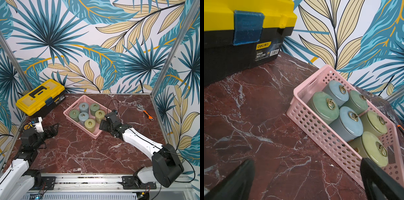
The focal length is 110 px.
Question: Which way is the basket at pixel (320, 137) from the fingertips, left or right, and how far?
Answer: Around 3.3 cm to the right.

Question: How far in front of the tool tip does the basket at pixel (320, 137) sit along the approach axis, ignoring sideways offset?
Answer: 14.7 cm.

